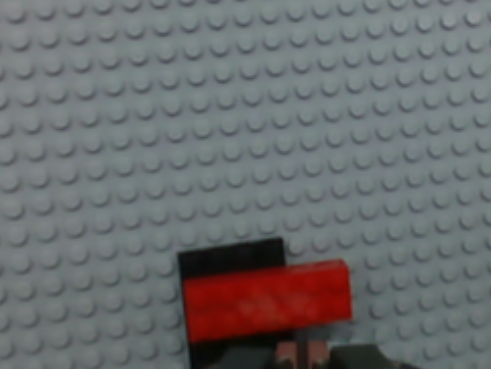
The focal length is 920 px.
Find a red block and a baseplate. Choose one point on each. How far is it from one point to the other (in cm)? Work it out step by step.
Red block: at (284, 298), depth ≈ 27.0 cm
Baseplate: at (25, 76), depth ≈ 26.4 cm
Gap in the image plane ≈ 9.8 cm
Depth gap = 27.0 - 26.4 = 0.6 cm
Distance = √(gap in the image plane² + depth gap²) = √(9.8² + 0.6²) = 9.8 cm
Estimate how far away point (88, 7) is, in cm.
26.6
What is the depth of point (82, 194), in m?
0.270
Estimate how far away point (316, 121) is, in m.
0.282
